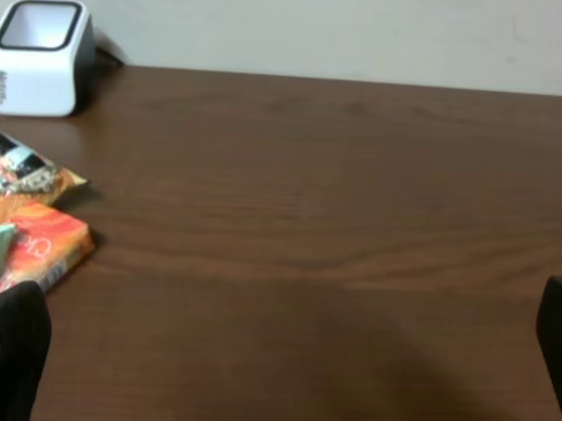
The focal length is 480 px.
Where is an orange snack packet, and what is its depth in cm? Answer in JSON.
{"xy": [51, 245], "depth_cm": 29.2}
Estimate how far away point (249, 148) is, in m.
0.45
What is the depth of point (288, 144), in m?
0.46
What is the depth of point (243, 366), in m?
0.26
